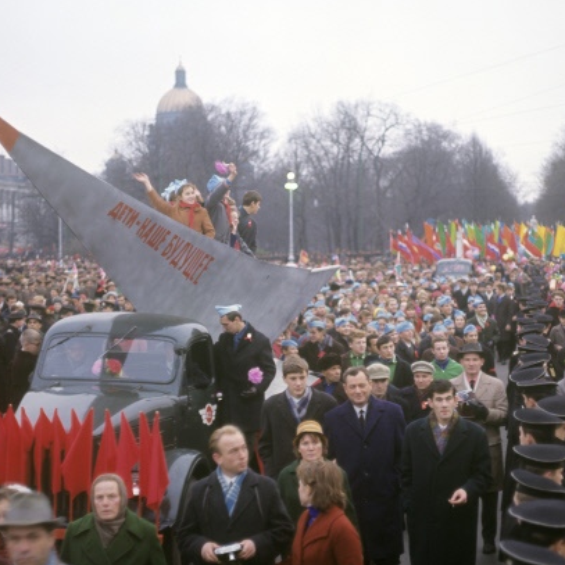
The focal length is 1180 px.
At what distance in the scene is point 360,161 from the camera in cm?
7809

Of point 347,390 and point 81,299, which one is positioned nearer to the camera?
point 347,390

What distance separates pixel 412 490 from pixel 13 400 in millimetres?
6727

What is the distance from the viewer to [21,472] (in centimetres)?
868

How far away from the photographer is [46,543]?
16.8 ft

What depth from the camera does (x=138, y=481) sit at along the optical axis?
8.70m

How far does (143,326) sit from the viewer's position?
10.6 metres

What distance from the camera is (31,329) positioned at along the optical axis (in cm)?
1368

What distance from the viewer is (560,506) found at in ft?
15.8

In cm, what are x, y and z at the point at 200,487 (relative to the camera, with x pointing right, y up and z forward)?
(-45, -113, 660)

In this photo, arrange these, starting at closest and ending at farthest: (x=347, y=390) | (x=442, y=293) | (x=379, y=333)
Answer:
(x=347, y=390)
(x=379, y=333)
(x=442, y=293)

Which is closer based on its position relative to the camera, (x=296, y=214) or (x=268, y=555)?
(x=268, y=555)

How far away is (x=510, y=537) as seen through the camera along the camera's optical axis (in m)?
5.06

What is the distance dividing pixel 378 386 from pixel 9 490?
4.35 m

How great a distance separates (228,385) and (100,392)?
152cm

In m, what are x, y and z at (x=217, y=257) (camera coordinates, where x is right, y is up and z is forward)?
(-0.74, 0.28, 13.46)

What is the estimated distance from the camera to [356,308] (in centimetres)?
2145

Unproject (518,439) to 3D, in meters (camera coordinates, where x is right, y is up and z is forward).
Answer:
(1.92, -1.28, 9.62)

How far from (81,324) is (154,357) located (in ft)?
2.61

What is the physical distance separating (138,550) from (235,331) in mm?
5214

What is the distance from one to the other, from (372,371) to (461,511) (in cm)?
201

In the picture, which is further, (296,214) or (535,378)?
(296,214)

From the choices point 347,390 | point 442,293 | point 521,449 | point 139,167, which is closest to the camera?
point 521,449
